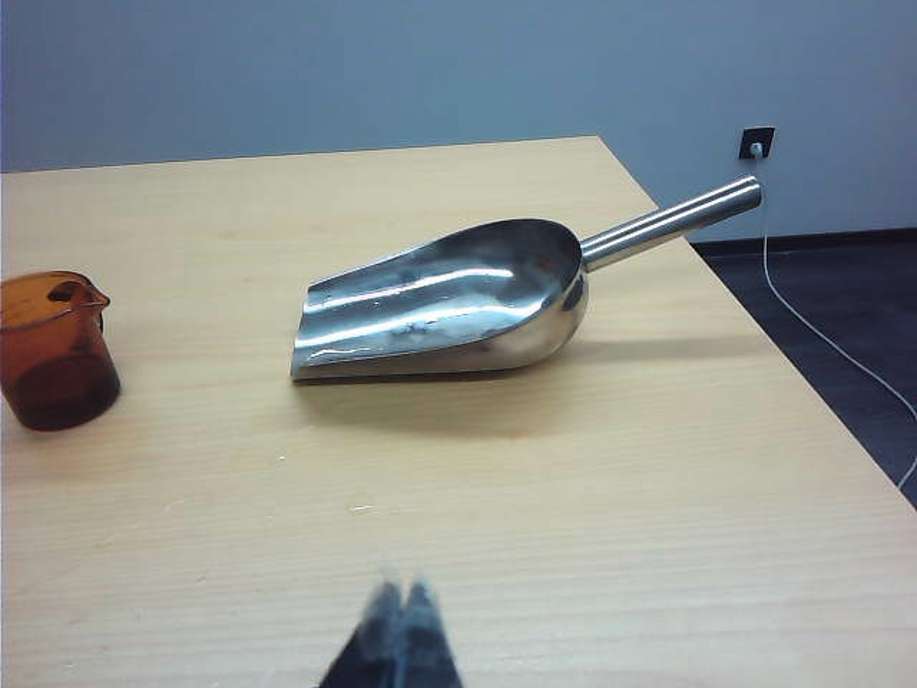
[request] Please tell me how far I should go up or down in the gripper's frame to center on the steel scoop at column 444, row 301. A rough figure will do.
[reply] Down: 4 in.
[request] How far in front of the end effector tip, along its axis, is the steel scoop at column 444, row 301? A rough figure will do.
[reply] 11 in.
